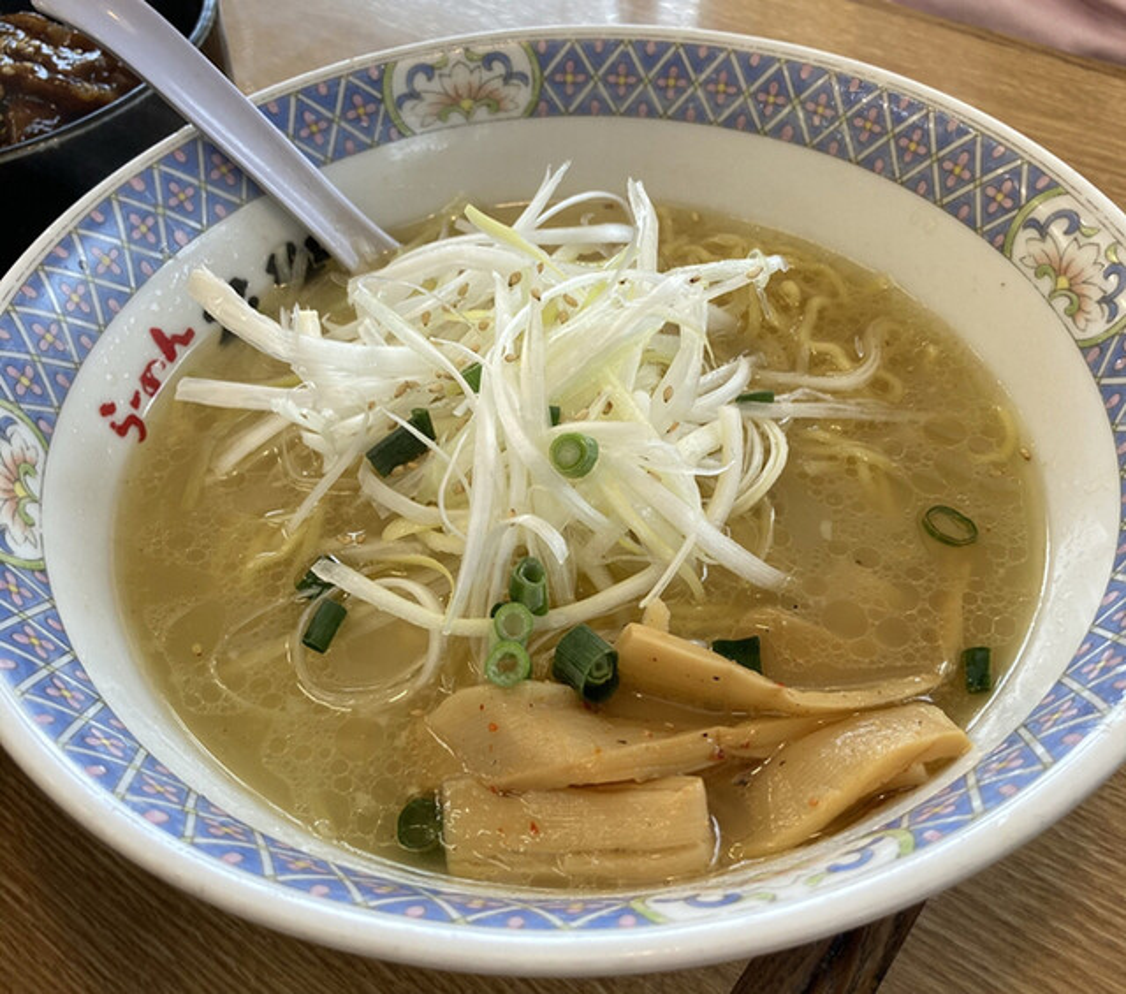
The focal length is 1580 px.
Please report the distance between the lens and pixel x=227, y=711. Use a full sentence. Answer: The distance from the camera to pixel x=227, y=711 comes out to 0.309 m.
Is pixel x=301, y=48 nearer the camera than pixel x=424, y=755 is? Yes or no? Answer: No.
The chopped green onion near x=586, y=664 vs pixel x=257, y=505, which is nearer the lens? Use a full sentence. Answer: In the comparison between the chopped green onion near x=586, y=664 and pixel x=257, y=505, the closer to the camera is the chopped green onion near x=586, y=664.
How far does the camera sit from the shredded white scallion? Use a full sentence. Answer: Seen from the camera, the shredded white scallion lies at a depth of 0.318 m.
